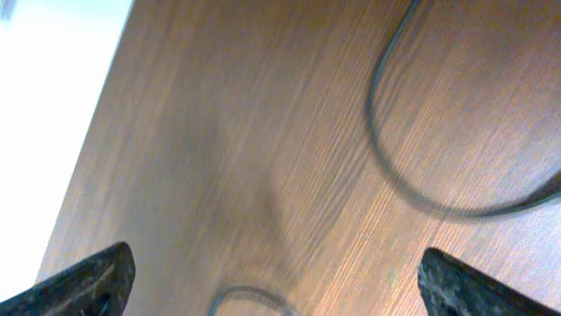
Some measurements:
Q1. is the spot at (43, 42) closer than 20 centimeters to the camera
A1. no

Q2. Where along the depth axis is the spot at (192, 162), counting from the camera?
A2. It's roughly 38 centimeters from the lens.

Q3. From where this photo was taken, how far away is the spot at (10, 51)?
A3. Approximately 36 centimeters.

